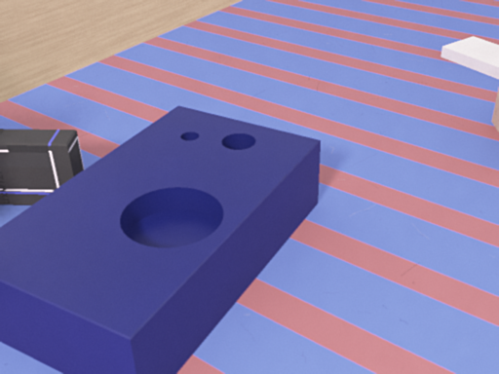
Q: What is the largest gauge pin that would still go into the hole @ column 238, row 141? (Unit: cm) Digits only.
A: 1.6
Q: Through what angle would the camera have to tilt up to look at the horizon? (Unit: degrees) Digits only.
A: 33
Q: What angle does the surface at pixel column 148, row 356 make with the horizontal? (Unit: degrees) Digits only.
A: 90
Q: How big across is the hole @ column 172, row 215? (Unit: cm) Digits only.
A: 4.0
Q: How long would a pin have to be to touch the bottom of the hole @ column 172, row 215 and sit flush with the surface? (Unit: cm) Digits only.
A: 1.1
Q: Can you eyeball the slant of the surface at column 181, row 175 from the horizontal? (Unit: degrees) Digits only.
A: 0
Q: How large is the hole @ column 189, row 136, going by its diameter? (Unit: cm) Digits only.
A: 0.9
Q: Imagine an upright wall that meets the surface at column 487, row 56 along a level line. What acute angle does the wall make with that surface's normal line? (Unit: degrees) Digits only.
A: 0
